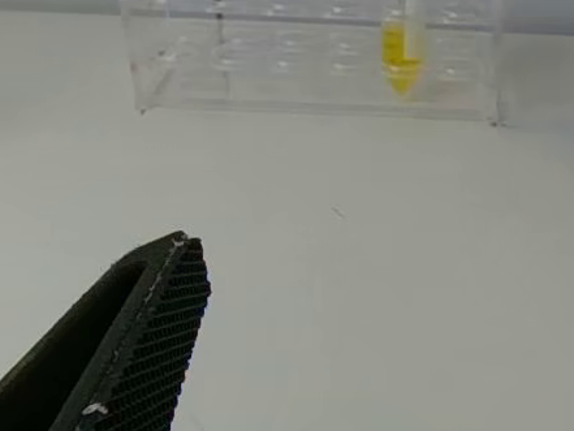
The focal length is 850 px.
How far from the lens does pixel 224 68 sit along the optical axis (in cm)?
58.0

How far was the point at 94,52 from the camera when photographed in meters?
0.675

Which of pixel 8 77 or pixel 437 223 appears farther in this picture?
pixel 8 77

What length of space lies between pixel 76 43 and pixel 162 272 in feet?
1.981

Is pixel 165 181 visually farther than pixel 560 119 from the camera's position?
No

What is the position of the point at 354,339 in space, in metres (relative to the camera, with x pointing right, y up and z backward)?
(0.031, -0.055, -0.379)

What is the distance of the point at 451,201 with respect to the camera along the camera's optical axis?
18.73 inches

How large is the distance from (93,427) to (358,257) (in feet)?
1.131

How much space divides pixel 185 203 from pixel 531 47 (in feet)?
1.100

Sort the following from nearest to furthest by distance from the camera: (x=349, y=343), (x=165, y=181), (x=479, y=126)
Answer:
(x=349, y=343)
(x=165, y=181)
(x=479, y=126)

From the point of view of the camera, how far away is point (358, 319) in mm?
392

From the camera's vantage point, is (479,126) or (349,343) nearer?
(349,343)

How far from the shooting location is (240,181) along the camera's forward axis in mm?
502

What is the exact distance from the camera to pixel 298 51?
592mm

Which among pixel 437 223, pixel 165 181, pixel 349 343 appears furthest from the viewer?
pixel 165 181

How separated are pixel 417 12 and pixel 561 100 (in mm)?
128

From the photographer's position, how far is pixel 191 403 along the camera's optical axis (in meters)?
0.353

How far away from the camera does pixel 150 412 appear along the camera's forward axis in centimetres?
10.7

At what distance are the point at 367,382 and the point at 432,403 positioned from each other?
0.030 meters

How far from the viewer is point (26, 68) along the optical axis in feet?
2.129

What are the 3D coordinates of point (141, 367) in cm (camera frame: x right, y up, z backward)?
(-1.7, -1.8, -10.6)

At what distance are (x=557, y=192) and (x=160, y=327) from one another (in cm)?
40.6

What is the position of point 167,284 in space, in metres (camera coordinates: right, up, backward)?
(-0.015, -0.009, -0.117)
